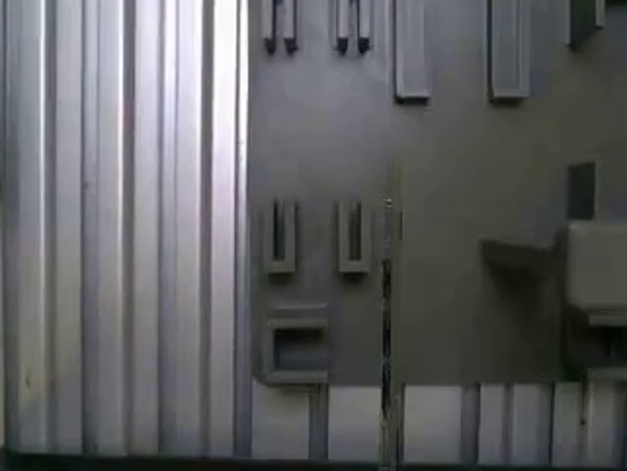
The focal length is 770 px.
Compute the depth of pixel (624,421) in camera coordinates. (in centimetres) Approx. 39.4 centimetres
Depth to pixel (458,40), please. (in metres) Approx. 0.385 metres
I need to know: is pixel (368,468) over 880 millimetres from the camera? No
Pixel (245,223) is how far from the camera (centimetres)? Approx. 39.6 centimetres
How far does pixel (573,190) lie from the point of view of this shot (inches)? Approx. 14.9 inches
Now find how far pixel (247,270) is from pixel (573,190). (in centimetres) Approx. 16.8 centimetres
